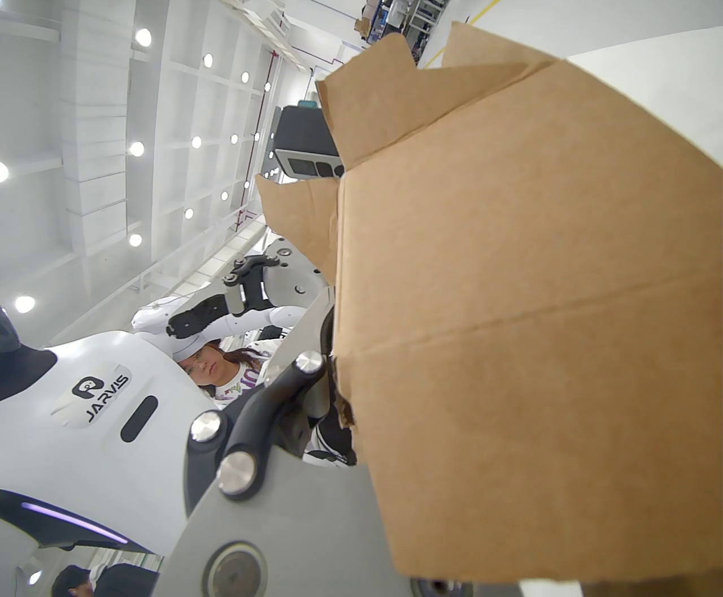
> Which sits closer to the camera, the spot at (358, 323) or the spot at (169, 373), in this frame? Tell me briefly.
The spot at (358, 323) is nearer.
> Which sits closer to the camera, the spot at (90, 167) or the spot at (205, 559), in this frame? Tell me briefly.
The spot at (205, 559) is nearer.
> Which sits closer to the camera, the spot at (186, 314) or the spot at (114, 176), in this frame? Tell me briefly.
The spot at (186, 314) is nearer.
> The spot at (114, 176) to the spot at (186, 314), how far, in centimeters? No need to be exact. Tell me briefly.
roughly 545 centimeters
